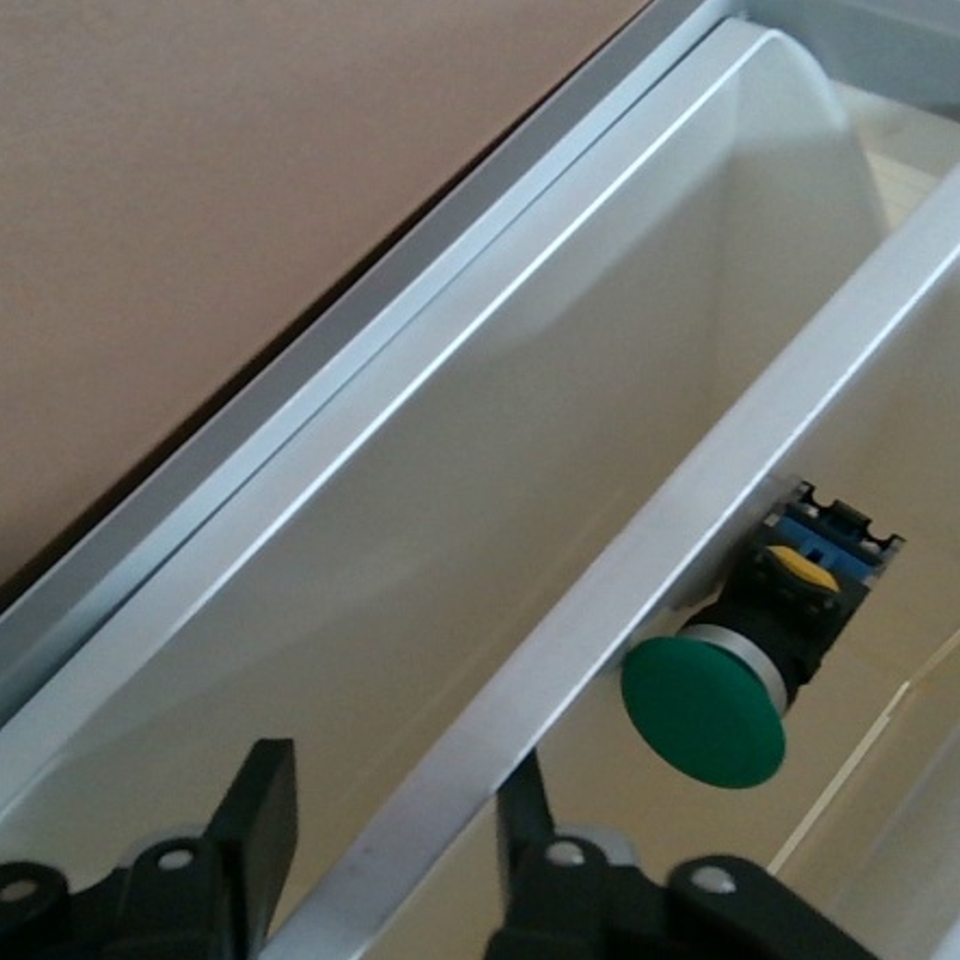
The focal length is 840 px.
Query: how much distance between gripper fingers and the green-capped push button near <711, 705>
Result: 7.9 cm
